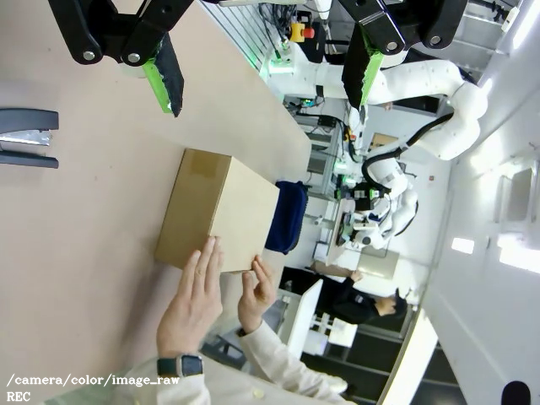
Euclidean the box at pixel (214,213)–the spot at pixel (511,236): 305 cm.
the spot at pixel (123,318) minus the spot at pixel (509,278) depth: -176 cm.
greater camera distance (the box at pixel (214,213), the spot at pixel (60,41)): The box at pixel (214,213).
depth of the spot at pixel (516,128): 239 cm.
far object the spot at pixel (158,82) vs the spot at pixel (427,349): The spot at pixel (427,349).
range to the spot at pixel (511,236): 228 cm.
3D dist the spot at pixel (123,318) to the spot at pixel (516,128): 352 cm.
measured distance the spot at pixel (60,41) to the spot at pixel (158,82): 22 cm.
